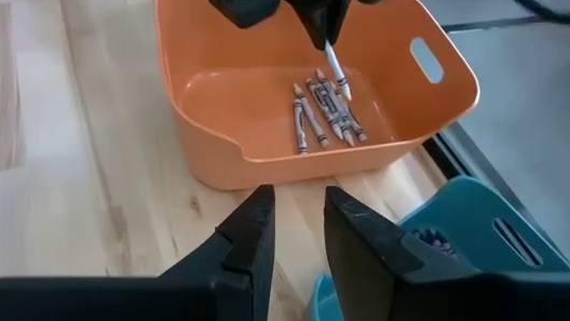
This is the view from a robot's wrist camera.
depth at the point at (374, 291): 7.2 centimeters
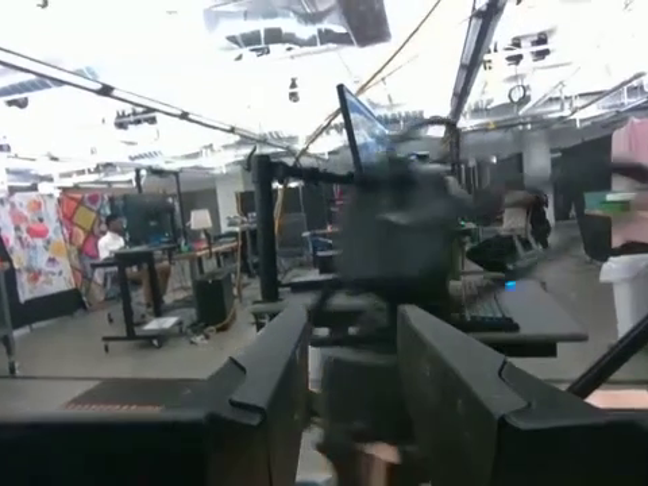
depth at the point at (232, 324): 452.7 centimeters
